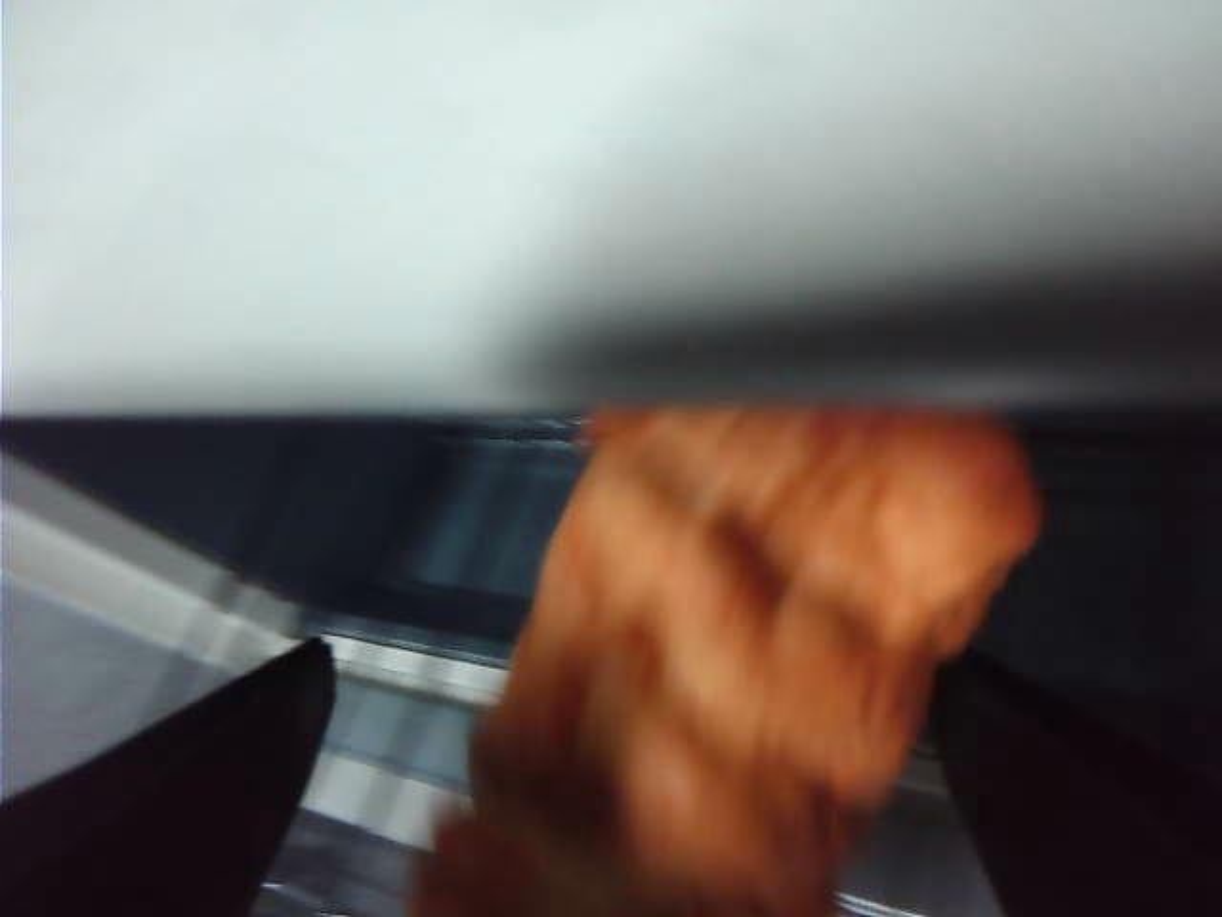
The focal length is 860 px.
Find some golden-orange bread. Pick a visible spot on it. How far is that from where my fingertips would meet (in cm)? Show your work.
Where the fingertips would meet: at (633, 662), depth ≈ 12.3 cm
Golden-orange bread: at (760, 577), depth ≈ 11.8 cm
Ahead = object depth - fingertip depth = 11.8 - 12.3 = -0.5 cm
Right of the fingertips ≈ 1.7 cm
Down from the fingertips ≈ -1.3 cm
Total distance = √(ahead² + right² + down²) = √((-0.5)² + 1.7² + (-1.3)²) = 2.2 cm
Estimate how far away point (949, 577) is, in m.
0.115
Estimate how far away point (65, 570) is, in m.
0.233
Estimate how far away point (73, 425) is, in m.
0.227
